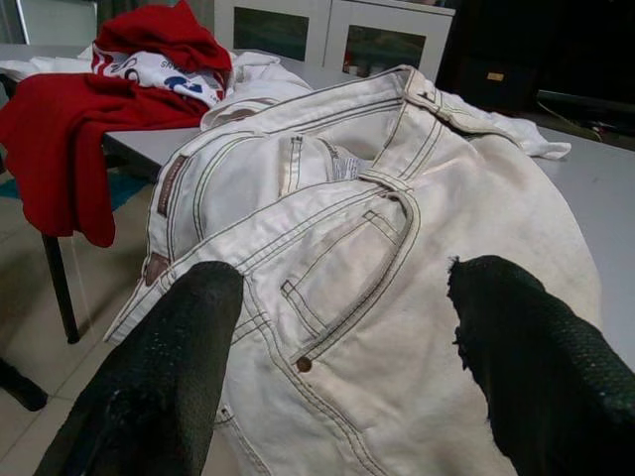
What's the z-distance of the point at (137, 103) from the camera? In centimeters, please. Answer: 48.2cm
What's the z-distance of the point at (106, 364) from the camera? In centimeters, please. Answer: 6.4cm
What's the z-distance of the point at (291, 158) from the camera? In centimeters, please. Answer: 32.6cm
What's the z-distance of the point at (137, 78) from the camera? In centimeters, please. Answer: 50.6cm
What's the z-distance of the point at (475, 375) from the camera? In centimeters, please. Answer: 9.3cm
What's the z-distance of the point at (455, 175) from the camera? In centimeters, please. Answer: 29.7cm
